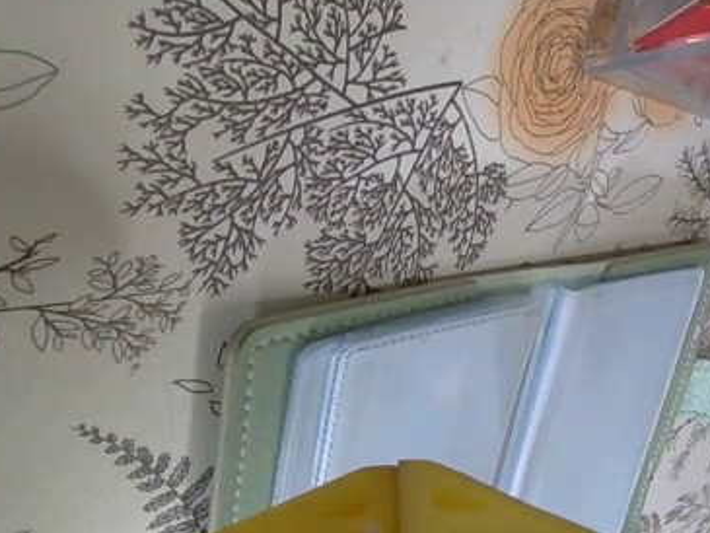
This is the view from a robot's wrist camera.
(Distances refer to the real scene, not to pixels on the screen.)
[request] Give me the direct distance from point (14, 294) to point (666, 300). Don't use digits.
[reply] sixteen centimetres
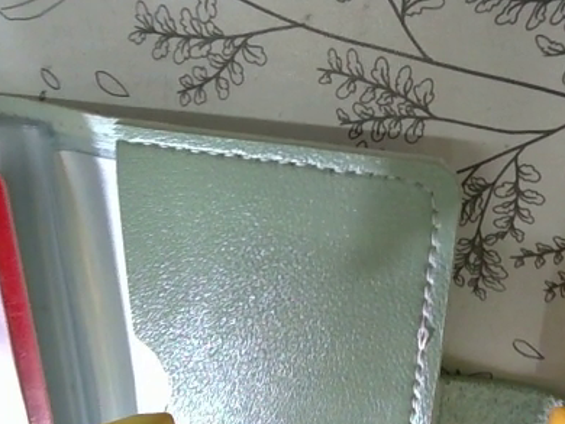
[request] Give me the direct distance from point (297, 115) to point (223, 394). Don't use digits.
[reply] five centimetres
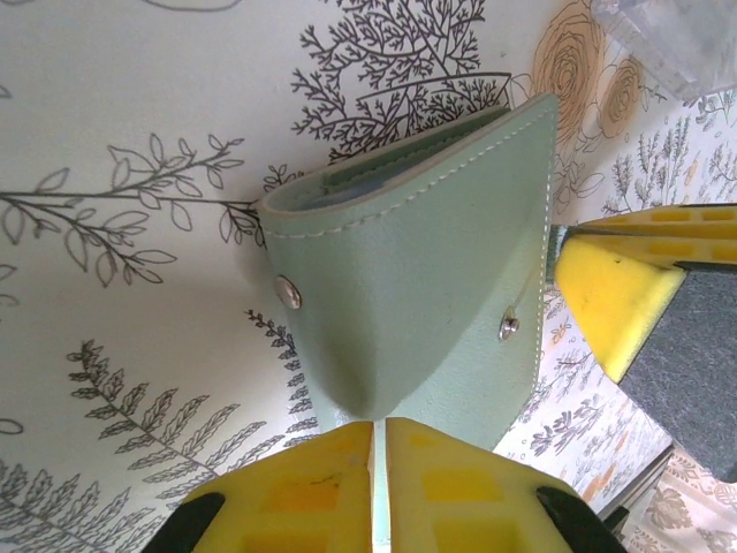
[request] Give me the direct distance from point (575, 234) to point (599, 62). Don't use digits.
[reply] six centimetres
